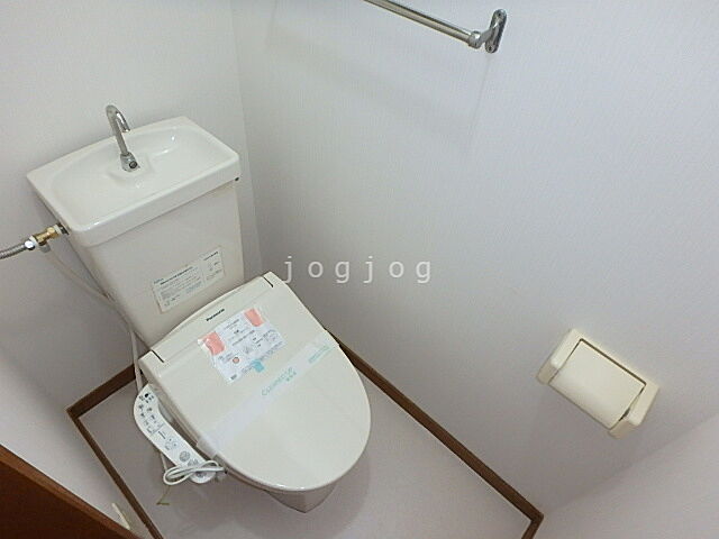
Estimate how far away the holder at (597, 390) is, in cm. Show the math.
Edge pixels: (554, 350), (645, 418)
Physical span ≈ 21.2 cm
Span in pixels = sqrt((645 - 554)^2 + (418 - 350)^2) = 114 px
Focal length ≈ 440 px
Depth = focal length * physical span / span in pixels = 440 * 21.2 / 114 = 81.8 cm
